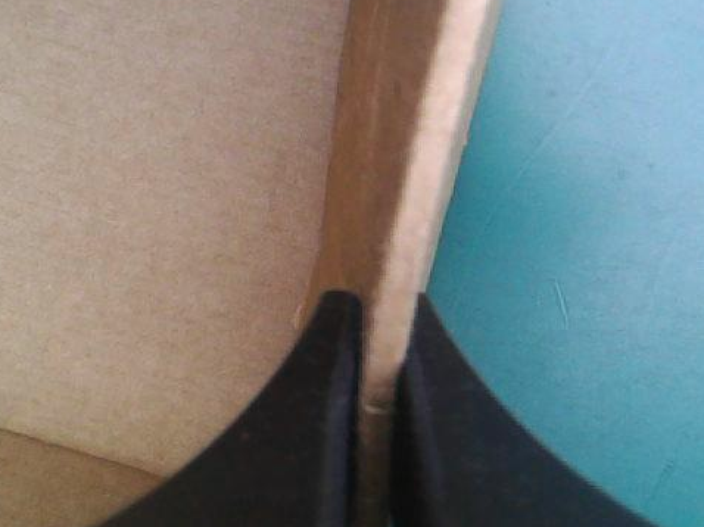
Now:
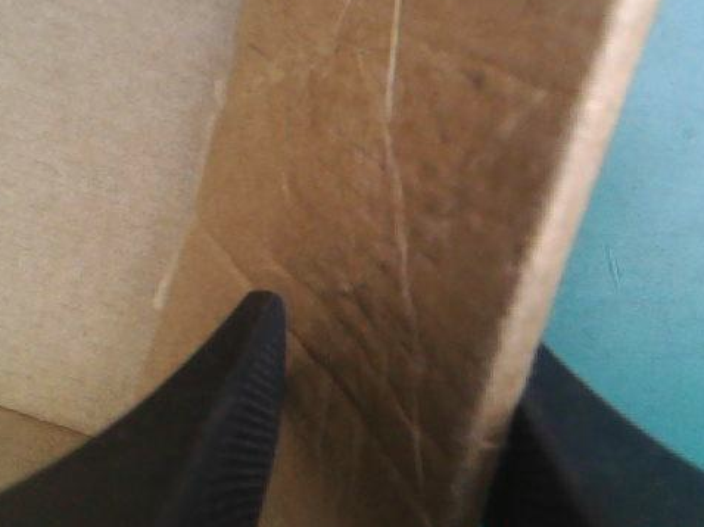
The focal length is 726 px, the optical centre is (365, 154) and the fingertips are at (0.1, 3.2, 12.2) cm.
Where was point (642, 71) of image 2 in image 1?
[575, 121]
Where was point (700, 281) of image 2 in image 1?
[640, 312]
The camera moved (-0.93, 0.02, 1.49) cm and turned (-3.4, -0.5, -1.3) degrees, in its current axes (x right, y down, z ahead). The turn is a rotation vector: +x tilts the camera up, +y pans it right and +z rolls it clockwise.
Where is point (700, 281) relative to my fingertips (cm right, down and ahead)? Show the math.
Match in image 1: (640, 312)
Lens distortion: small
Without the rotation = (640, 312) rotated by (3.4, 0.5, 1.3) degrees = (641, 274)
Parallax in x = 641 - 700 = -59 px
Pixels from centre = 641 - 365 = 276 px
Depth = (focal length × move right - pixels from centre × move ahead) / parallax = (726 × (-0.93) - 276 × 1.49) / (-59) = (-675.18 - 411.24) / (-59) = -1086.42 / (-59) = 18.4 cm
Right of the camera = (x - centre x) × depth / focal length = (700 - 365) × 18.4 / 726 = 8.5 cm
Down from the camera = (y - centre y) × depth / focal length = (281 - 154) × 18.4 / 726 = 3.2 cm
Offset = (right, down, depth) - fingertips = (8.5, 3.2, 18.4) - (0.1, 3.2, 12.2) = (8.4, 0.0, 6.2) cm
Would the fingertips close on that exact spot? no
